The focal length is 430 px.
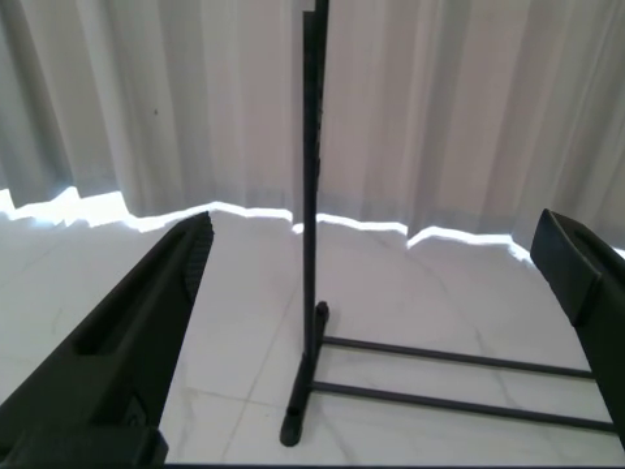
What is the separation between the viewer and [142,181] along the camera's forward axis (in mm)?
1492

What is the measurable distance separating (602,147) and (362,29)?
0.806 metres

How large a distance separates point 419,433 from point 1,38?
5.106 feet

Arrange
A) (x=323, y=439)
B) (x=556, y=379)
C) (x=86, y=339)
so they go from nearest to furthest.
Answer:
(x=86, y=339), (x=323, y=439), (x=556, y=379)

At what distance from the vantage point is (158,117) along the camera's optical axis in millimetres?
1430

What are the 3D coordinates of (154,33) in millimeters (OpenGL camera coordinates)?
(-471, 604, -1299)

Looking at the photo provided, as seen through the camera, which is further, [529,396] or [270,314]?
[270,314]

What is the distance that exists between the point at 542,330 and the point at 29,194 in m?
1.680

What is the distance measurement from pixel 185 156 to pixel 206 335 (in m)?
0.716

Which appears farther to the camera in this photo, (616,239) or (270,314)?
(616,239)

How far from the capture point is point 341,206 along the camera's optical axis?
155.0 centimetres

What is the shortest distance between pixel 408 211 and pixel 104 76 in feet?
3.431

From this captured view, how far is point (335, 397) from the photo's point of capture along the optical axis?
907 millimetres

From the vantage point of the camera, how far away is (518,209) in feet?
4.603

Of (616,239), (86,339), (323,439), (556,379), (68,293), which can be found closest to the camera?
(86,339)

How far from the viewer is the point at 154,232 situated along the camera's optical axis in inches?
55.55

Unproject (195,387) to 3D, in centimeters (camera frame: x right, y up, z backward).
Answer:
(-24.6, -32.7, -91.8)

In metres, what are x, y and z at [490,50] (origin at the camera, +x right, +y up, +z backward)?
(0.511, 0.529, -1.180)

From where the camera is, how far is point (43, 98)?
1424mm

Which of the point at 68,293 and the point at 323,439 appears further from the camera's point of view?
the point at 68,293

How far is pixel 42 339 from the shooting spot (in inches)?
40.14

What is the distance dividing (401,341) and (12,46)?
1428 mm

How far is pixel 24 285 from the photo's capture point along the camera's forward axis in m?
1.178
